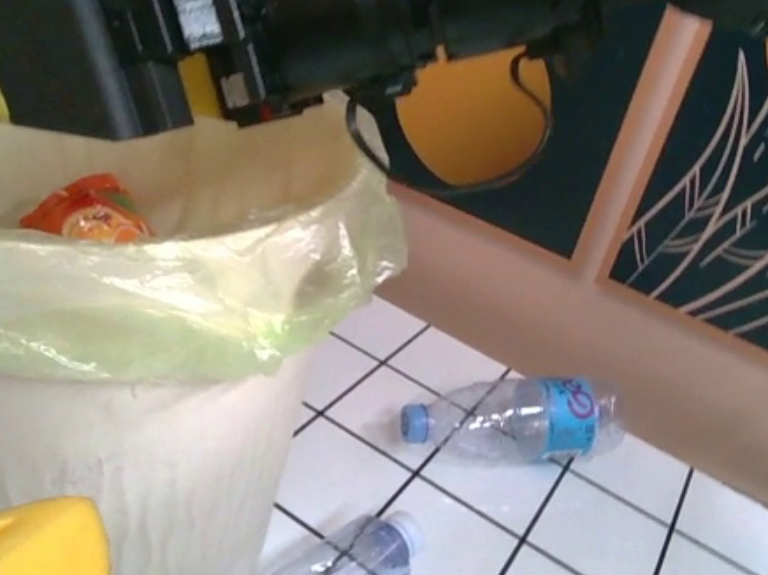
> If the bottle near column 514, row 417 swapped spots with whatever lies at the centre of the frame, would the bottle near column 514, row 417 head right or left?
left
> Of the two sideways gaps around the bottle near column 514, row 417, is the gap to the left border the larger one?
yes
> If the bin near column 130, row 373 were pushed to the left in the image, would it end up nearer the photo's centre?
no
